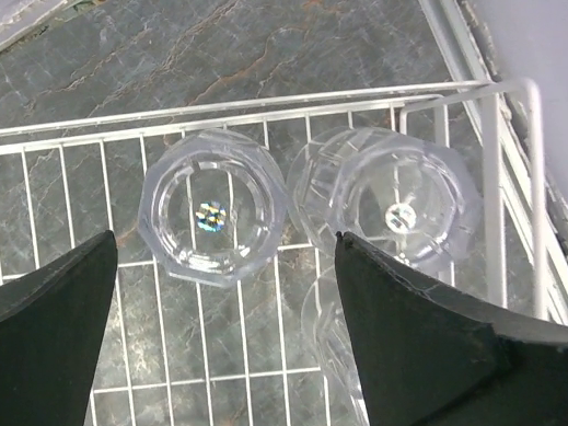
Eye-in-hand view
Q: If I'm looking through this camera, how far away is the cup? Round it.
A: Roughly 19 cm
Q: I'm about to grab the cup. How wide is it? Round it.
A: Roughly 6 cm
